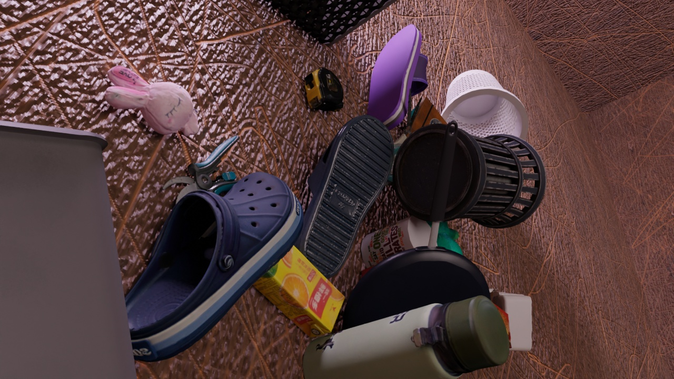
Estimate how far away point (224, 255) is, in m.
0.423
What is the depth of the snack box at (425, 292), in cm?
72.4
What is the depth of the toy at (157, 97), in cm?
52.9
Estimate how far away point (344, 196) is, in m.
0.646
